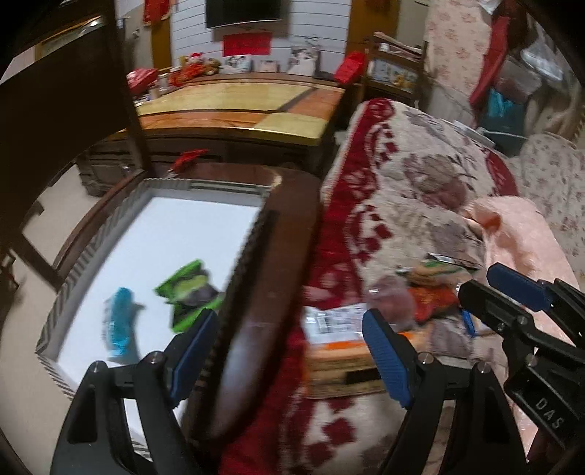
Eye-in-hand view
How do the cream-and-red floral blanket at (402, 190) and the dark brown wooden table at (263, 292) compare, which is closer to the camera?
The dark brown wooden table.

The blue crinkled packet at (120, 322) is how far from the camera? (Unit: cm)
~17.2 cm.

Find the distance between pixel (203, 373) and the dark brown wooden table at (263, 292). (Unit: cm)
~10.3 cm.

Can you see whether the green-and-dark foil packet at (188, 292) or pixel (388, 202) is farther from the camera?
Pixel (388, 202).

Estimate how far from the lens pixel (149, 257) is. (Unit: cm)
~25.2 cm.

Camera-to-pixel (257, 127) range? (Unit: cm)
~48.2 cm.

